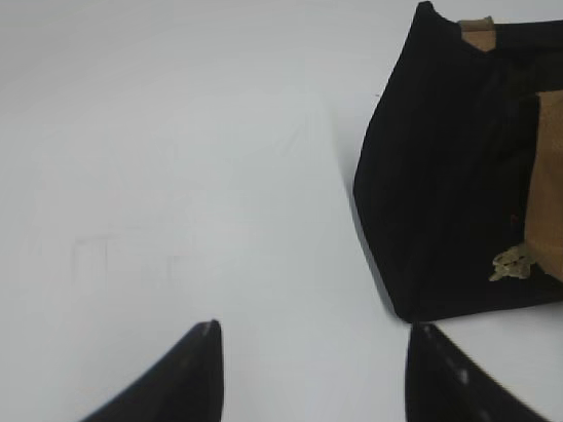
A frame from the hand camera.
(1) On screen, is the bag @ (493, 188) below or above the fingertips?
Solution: Above.
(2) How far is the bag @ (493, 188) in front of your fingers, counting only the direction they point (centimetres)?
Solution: 8.0 cm forward.
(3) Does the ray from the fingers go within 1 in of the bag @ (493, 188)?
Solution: Nope.
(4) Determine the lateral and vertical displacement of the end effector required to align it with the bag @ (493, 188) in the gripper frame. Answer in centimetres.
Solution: 6.6 cm right; 2.1 cm up.
